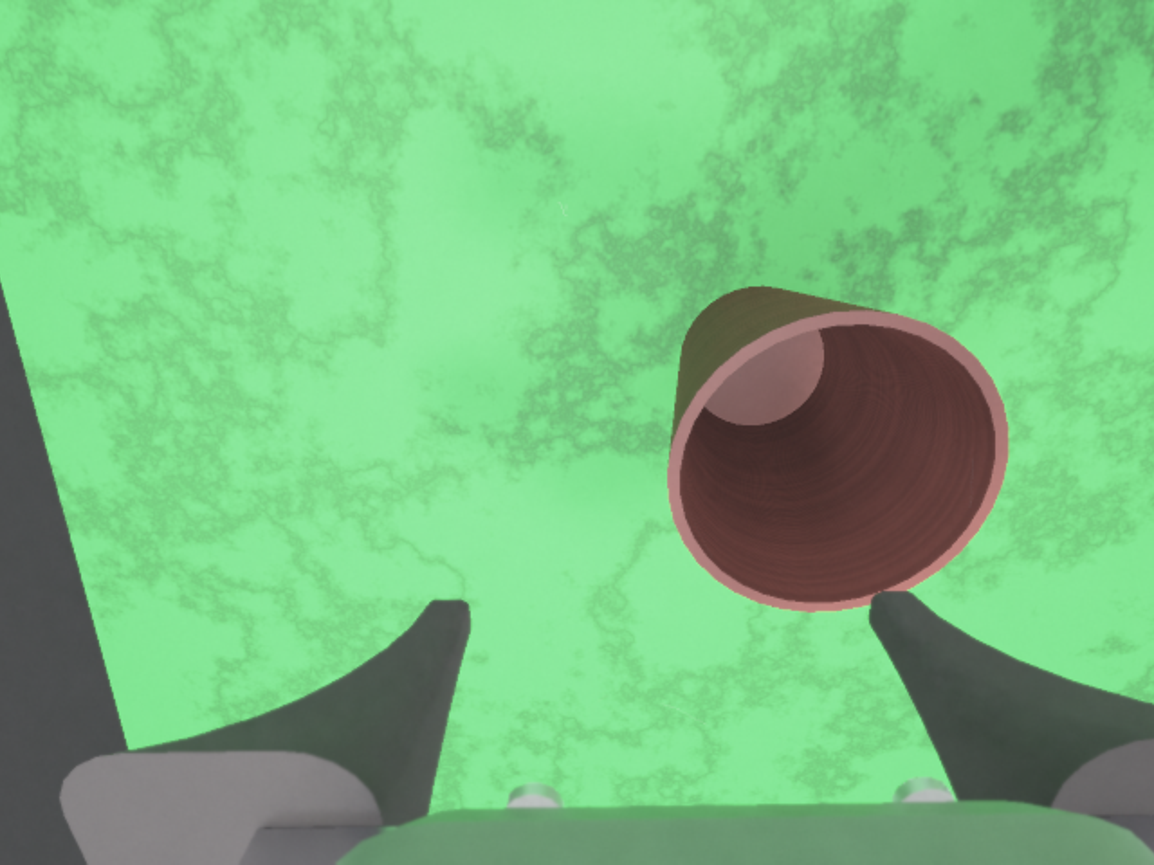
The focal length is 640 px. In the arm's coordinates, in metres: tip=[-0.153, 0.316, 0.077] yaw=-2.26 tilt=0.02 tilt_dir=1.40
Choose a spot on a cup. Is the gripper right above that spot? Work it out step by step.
Cup: pixel (828, 449)
Spot straight below the gripper: (639, 362)
Gap right in the picture: about 0.062 m
Gap up in the picture: about -0.020 m
Picture right, in the arm's axes = (cos(yaw), sin(yaw)) = (cos(-2.26), sin(-2.26)) = (-0.636, -0.772)
Picture up, in the arm's axes = (-sin(yaw), cos(yaw)) = (0.772, -0.636)
Move = gap right * picture right + gap up * picture up = 0.062 * (-0.636, -0.772) + (-0.020) * (0.772, -0.636) = (-0.055, -0.035) m
Goal = tip + move = (-0.153, 0.316) + (-0.055, -0.035) = (-0.208, 0.281) m
Distance to move = sqrt((-0.055)^2 + (-0.035)^2) = 0.065 m
Lined up (within 0.02 m)? 0.065 >= 0.02, so no
